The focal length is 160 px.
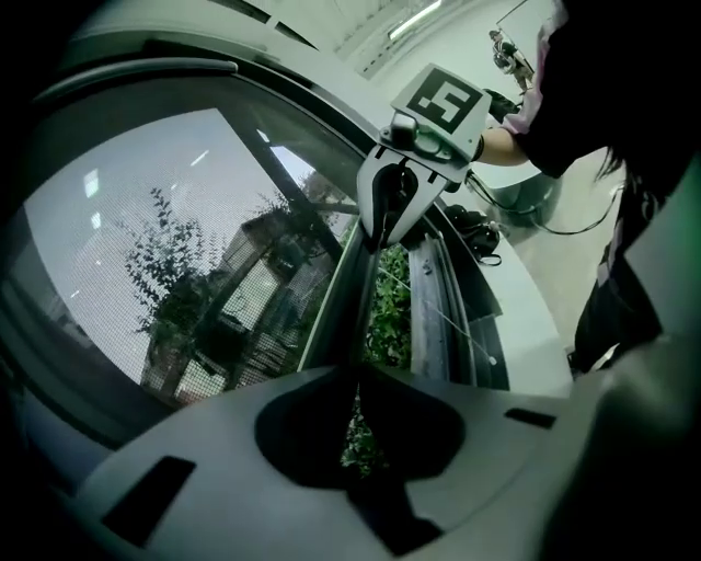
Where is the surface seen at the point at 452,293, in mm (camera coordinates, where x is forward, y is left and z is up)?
(329, -216, -27)

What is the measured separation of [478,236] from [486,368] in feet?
2.544

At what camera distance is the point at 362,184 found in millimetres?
174

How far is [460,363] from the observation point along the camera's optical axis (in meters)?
0.228

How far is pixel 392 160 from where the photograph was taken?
0.156m

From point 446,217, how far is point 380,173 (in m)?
0.422

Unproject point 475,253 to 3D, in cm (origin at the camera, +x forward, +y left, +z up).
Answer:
(95.2, -81.5, 18.2)

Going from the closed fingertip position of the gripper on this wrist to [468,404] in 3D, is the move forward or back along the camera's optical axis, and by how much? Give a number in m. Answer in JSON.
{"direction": "back", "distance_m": 0.065}

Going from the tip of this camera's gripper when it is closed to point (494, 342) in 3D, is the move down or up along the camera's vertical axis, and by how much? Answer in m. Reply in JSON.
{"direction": "down", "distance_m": 0.251}

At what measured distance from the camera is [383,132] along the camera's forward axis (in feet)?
0.469

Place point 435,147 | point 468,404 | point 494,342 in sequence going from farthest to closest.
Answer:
point 494,342
point 435,147
point 468,404

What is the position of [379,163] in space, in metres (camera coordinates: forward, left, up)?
(0.162, -0.029, 0.131)

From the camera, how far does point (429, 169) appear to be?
0.481 ft

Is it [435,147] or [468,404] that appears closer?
[468,404]

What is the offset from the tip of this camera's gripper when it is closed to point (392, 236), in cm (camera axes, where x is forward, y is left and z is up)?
(7.0, -3.6, 10.4)

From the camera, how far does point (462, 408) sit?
0.146ft

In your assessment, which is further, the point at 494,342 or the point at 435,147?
the point at 494,342

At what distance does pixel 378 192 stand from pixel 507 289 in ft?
3.315

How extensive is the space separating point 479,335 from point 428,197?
2.892ft

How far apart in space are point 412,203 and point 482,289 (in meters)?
0.720

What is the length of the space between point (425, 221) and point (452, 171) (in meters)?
0.332

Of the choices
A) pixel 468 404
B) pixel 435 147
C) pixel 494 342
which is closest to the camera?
pixel 468 404

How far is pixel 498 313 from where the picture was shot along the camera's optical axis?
0.699 m

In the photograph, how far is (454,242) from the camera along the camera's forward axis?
1.717ft

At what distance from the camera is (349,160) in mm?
347

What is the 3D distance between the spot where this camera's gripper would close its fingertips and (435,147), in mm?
200
